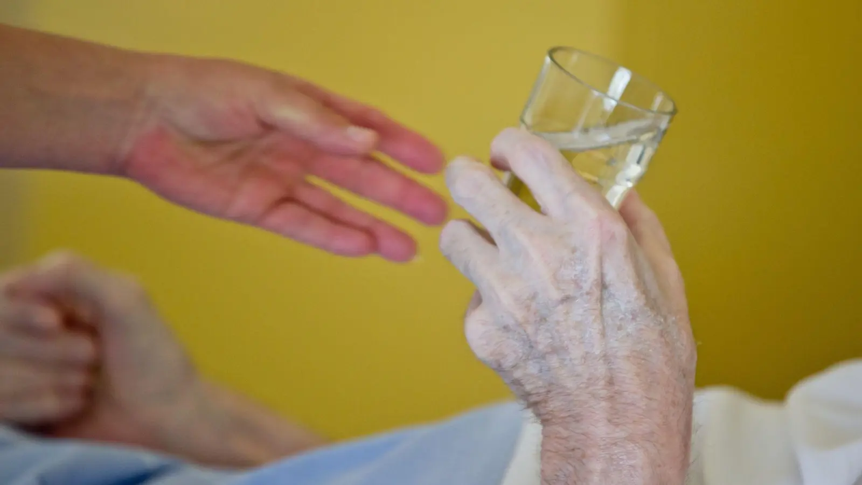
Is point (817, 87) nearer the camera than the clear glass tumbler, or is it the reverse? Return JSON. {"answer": "clear glass tumbler"}
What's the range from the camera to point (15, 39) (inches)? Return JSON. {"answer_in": 22.1}
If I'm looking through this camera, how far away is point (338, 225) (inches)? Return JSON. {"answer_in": 24.4}
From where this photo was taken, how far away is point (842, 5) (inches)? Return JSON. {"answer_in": 26.9}
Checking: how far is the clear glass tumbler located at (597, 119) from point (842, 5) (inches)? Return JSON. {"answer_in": 12.7}
